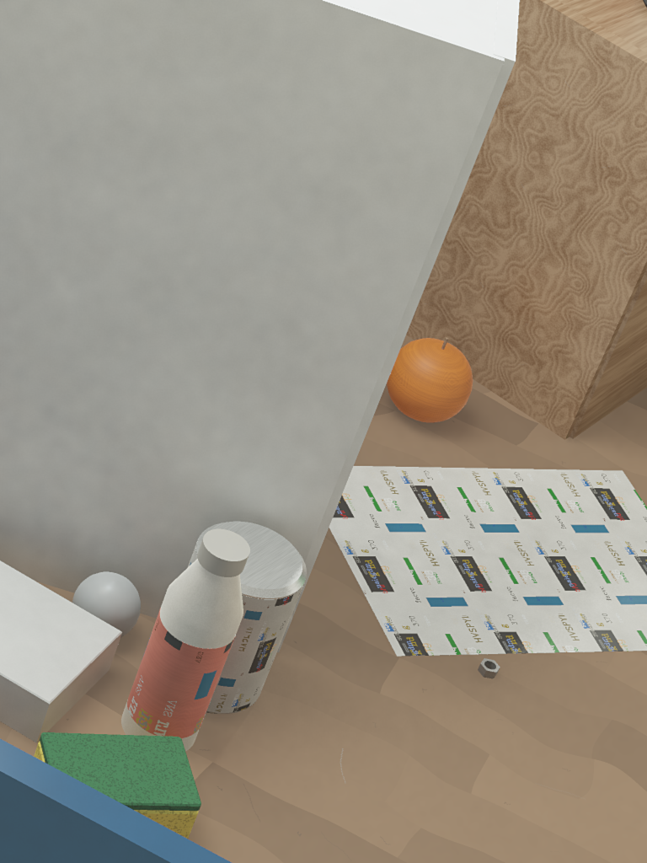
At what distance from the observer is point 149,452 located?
5.238ft

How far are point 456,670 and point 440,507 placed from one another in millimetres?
188

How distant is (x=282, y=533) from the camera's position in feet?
5.324

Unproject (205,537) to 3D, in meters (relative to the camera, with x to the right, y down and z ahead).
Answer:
(-0.072, 0.064, 1.499)

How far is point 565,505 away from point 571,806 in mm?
347

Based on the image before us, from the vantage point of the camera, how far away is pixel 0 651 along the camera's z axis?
5.062 feet

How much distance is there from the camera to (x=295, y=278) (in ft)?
4.969

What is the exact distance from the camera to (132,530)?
1.633m

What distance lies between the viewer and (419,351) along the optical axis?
1.939 metres

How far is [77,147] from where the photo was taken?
1479 millimetres

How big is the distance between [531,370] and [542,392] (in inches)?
0.79

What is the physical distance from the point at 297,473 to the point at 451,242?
470mm

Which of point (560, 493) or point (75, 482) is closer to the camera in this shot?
point (75, 482)

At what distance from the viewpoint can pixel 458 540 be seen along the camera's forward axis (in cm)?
185.3

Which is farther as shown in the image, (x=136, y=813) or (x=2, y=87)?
(x=2, y=87)

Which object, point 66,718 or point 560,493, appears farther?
point 560,493

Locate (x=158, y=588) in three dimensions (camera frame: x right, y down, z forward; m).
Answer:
(-0.111, 0.106, 1.658)

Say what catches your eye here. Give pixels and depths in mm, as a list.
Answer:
- ball [109,600]: 1608 mm
- nut [489,668]: 1740 mm
